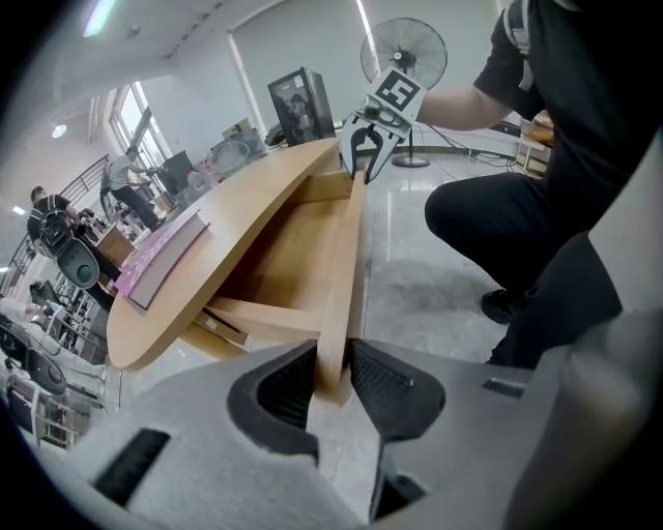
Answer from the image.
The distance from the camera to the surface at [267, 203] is 20.0 cm.
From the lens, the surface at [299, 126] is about 118.8 cm away.
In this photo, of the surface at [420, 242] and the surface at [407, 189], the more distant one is the surface at [407, 189].
